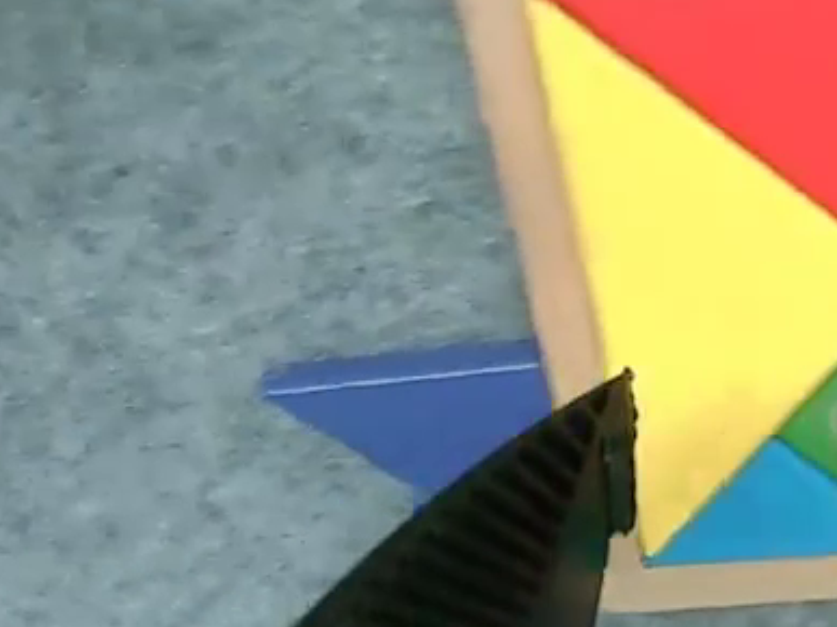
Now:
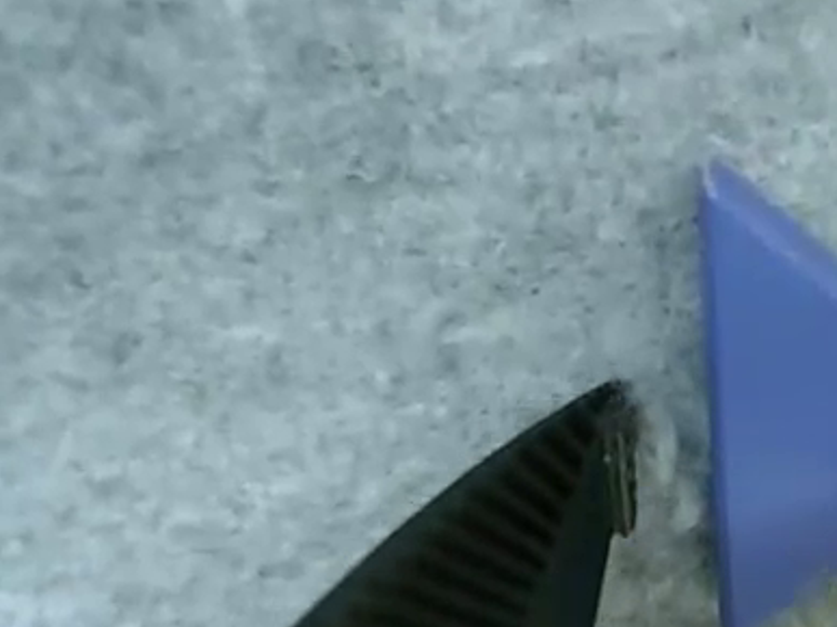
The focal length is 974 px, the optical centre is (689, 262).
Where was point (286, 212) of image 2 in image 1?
[87, 434]
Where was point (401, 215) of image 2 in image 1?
[153, 427]
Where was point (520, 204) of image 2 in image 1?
[220, 412]
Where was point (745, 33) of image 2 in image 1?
[319, 299]
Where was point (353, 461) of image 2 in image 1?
[165, 586]
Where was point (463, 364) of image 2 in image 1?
[215, 515]
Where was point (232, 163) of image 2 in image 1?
[51, 410]
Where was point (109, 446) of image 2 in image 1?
[18, 590]
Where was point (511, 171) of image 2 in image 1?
[210, 394]
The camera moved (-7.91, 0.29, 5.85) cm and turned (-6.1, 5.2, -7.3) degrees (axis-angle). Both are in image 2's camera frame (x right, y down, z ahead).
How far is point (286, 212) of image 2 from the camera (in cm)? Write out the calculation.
Same point in image 1: (87, 434)
Lens distortion: small
Corrected for the turn = (87, 434) rotated by (6.1, -5.2, 7.3) degrees = (-48, 249)
Parallax in x = -48 - 286 = -334 px
Pixels from centre = -48 - 689 = -737 px
Depth = (focal length * move right - pixels from centre * move ahead) / parallax = (974 * (-7.91) - (-737) * 5.85) / (-334) = (-7704.34 - (-4311.45)) / (-334) = -3392.89 / (-334) = 10.2 cm
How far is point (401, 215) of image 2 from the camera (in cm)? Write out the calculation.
Same point in image 1: (153, 427)
Lens distortion: small
Corrected for the turn = (153, 427) rotated by (6.1, -5.2, 7.3) degrees = (26, 250)
Parallax in x = 26 - 401 = -375 px
Pixels from centre = 26 - 689 = -663 px
Depth = (focal length * move right - pixels from centre * move ahead) / parallax = (974 * (-7.91) - (-663) * 5.85) / (-375) = (-7704.34 - (-3878.55)) / (-375) = -3825.79 / (-375) = 10.2 cm
